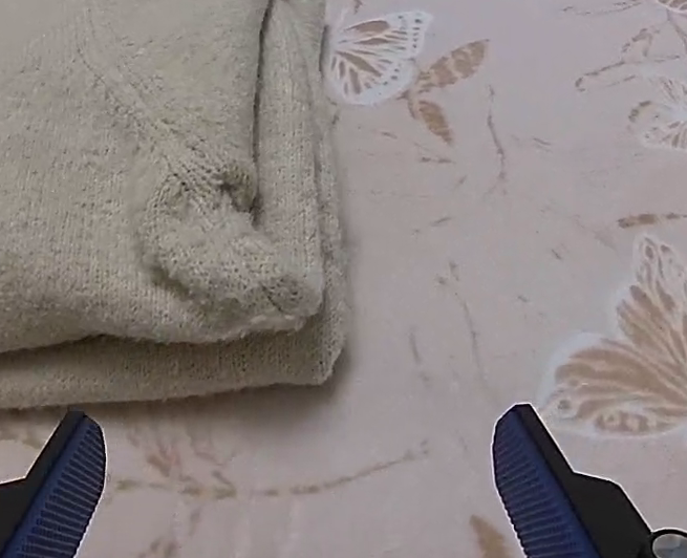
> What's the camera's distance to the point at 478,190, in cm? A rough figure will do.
~27 centimeters
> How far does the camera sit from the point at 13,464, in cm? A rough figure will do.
~21 centimeters
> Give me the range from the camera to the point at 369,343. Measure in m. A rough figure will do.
~0.23 meters
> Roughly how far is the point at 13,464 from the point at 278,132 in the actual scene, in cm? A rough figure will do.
~15 centimeters
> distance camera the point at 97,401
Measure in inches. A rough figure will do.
~8 inches
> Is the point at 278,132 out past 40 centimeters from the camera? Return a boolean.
False
